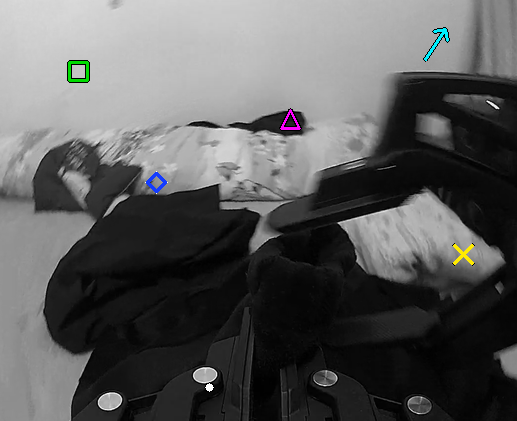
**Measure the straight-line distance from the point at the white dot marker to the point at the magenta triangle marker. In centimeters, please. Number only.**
125.8

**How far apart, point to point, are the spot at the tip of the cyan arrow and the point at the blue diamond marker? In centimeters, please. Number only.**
148.1

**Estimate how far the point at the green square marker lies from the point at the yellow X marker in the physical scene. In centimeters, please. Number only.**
161.9

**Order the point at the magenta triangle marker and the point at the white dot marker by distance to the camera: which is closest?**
point at the white dot marker

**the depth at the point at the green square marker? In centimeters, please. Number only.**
117.8

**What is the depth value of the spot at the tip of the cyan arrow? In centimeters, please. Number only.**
109.0

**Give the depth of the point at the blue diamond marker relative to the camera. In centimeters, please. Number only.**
95.1

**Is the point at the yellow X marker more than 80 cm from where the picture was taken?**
No.

